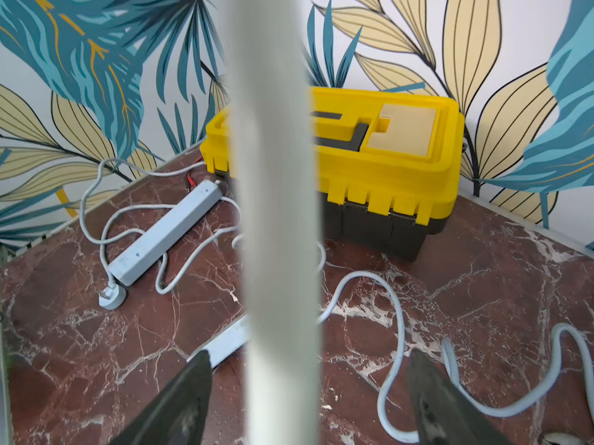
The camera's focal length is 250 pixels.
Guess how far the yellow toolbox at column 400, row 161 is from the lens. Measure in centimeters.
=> 26.7
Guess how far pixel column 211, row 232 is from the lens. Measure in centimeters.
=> 49.5
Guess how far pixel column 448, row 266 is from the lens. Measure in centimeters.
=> 37.6
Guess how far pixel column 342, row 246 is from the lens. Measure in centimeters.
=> 42.8
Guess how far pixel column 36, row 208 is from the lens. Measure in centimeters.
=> 59.6
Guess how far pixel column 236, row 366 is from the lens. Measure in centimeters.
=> 34.6
